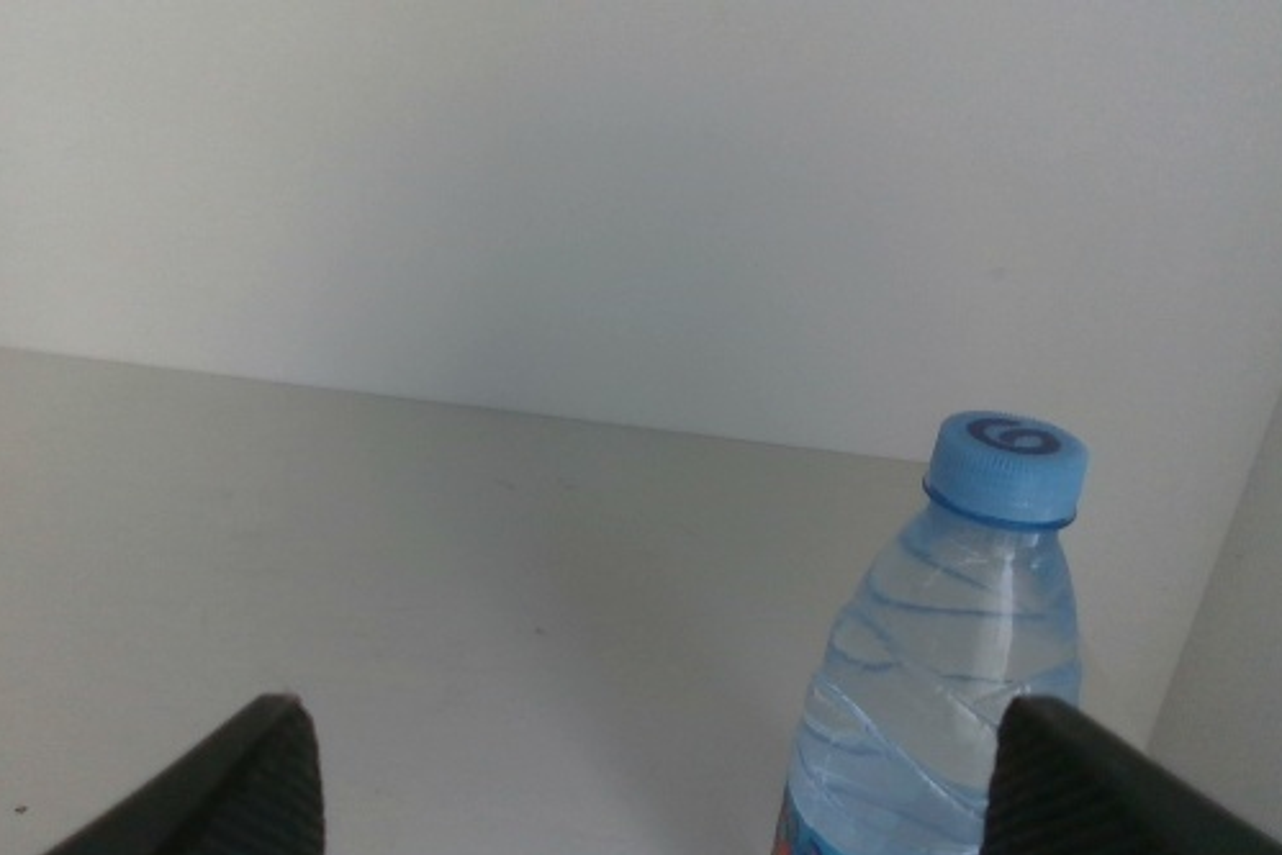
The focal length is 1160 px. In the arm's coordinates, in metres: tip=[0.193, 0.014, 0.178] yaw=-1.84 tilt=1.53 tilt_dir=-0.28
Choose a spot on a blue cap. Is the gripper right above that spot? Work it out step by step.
Blue cap: pixel (1008, 460)
Spot straight below the gripper: below the image
Offset right in the image ≈ 0.077 m
Offset up in the image ≈ 0.120 m
Image right, in the arm's axes = (cos(yaw), sin(yaw)) = (cos(-1.84), sin(-1.84)) = (-0.266, -0.964)
Image up, in the arm's axes = (-sin(yaw), cos(yaw)) = (0.964, -0.266)
Move = offset right × image right + offset up × image up = 0.077 × (-0.266, -0.964) + 0.120 × (0.964, -0.266) = (0.095, -0.106) m
Target = tip + move = (0.193, 0.014) + (0.095, -0.106) = (0.288, -0.092) m
Length of the move = √(0.095² + (-0.106)²) = 0.142 m
Lined up (within 0.02 m)? 0.142 ≥ 0.02, so no
